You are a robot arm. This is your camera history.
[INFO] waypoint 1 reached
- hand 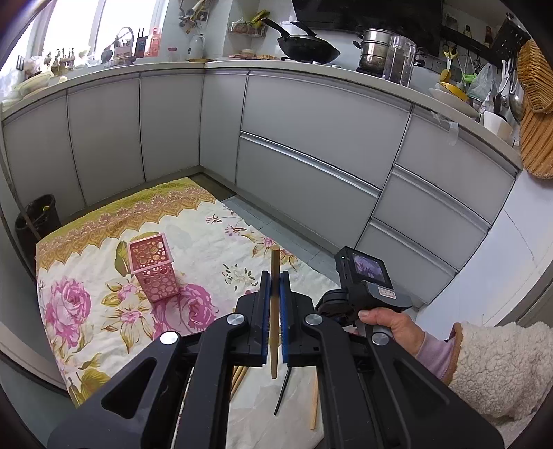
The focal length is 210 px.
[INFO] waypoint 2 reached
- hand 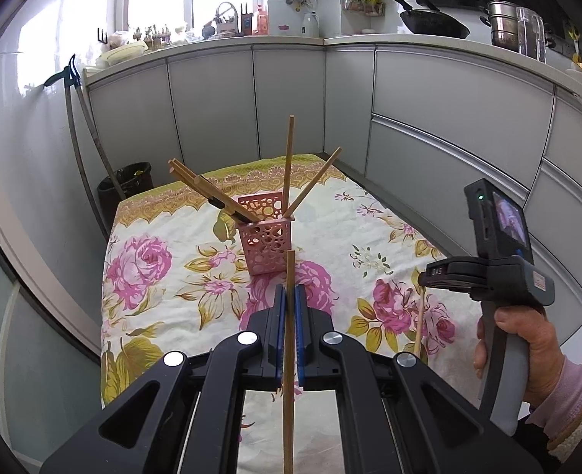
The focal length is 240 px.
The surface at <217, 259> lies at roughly 38.5 cm from the camera.
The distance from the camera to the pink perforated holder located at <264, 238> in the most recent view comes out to 31.5 cm.
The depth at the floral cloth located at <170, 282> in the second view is 34.2 cm.
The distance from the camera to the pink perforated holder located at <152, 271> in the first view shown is 30.3 cm.
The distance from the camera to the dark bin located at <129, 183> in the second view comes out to 71.4 cm.
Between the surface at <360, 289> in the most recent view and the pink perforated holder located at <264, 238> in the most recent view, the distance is 15.7 cm.
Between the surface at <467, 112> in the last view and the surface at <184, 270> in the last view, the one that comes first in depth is the surface at <184, 270> in the last view.
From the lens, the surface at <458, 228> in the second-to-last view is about 53.0 cm away.
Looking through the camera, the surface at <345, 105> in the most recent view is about 103.8 cm away.
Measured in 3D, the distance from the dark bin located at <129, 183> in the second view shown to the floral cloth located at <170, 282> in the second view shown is 61.3 cm.
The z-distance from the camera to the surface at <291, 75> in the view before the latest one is 70.0 cm.
